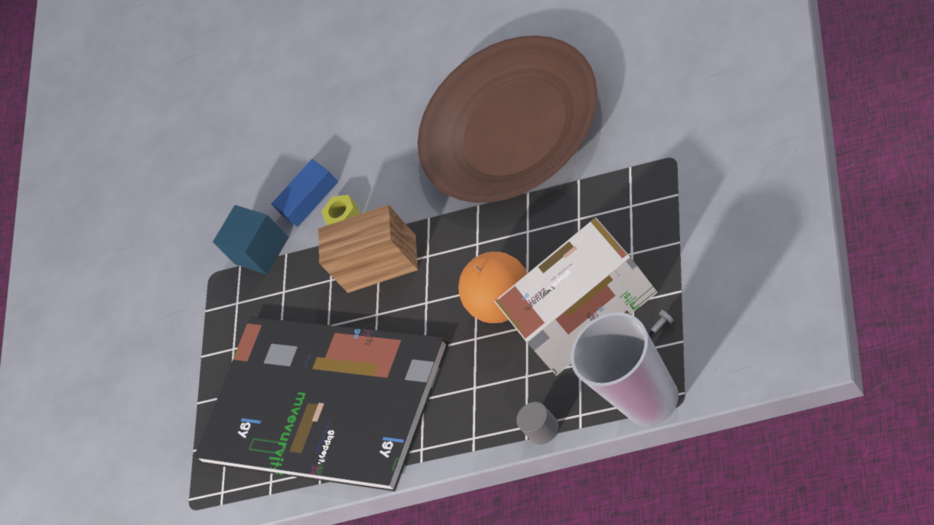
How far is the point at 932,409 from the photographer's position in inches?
115.13

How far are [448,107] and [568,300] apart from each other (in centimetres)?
33.9

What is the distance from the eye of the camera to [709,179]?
2.369 meters

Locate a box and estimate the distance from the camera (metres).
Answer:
(573, 293), 2.284 metres

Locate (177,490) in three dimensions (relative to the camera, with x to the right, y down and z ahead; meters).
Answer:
(-0.280, 0.221, 2.463)

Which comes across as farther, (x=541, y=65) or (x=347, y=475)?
(x=541, y=65)

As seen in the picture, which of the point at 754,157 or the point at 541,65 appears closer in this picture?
the point at 754,157

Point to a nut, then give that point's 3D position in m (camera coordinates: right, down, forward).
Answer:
(338, 207), at (-0.129, -0.055, 2.547)

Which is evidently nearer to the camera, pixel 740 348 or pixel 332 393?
pixel 740 348

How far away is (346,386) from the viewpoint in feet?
7.933

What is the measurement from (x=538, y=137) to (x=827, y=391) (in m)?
0.437

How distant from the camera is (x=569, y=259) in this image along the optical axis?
230.6 cm

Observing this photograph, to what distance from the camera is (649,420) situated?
2247 mm

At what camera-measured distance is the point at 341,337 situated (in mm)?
2451

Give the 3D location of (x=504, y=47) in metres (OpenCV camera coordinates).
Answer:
(0.038, -0.215, 2.541)

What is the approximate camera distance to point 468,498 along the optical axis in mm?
3149

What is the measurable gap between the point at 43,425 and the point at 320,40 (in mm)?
498

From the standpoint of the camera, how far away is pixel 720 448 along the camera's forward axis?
302.4cm

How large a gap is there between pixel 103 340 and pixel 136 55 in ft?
1.204
